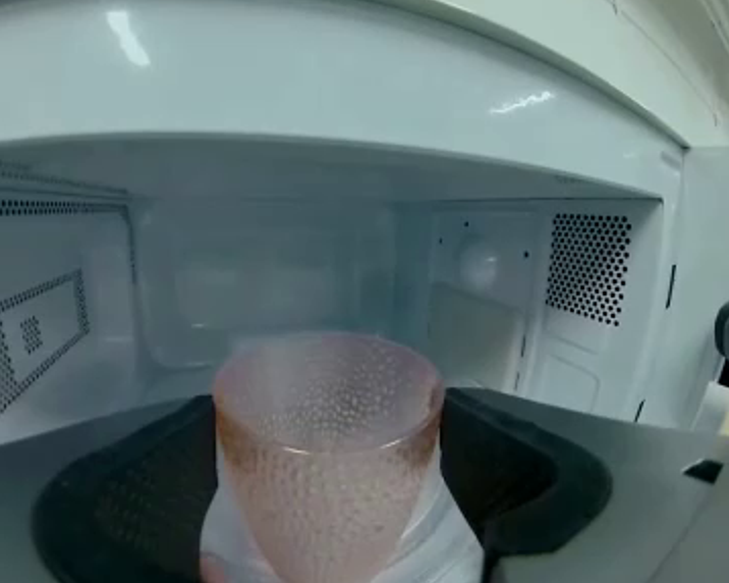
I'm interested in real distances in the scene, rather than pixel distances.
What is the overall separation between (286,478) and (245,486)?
17 mm

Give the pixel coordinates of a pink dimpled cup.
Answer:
(328,451)

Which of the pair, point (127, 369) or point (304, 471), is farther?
point (127, 369)

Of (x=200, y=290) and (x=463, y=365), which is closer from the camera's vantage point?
(x=463, y=365)

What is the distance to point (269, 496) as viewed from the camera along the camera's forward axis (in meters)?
0.074

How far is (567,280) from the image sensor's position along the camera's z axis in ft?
0.537

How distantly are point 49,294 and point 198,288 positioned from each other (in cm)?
15.1

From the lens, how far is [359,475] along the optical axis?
0.234 ft

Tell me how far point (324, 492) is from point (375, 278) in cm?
30.3

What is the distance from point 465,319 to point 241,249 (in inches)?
8.81

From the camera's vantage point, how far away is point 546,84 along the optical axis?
0.062m

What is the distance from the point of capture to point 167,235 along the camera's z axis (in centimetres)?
26.2

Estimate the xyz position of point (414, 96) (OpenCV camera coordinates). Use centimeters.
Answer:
(1.0, -3.6, 5.1)

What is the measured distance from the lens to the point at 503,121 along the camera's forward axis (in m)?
0.060

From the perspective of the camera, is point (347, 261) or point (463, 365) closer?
point (463, 365)

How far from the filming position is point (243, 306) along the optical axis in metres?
0.316

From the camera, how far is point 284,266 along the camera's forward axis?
32.2 centimetres

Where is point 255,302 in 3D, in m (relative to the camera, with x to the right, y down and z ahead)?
(-0.117, 0.014, 0.320)
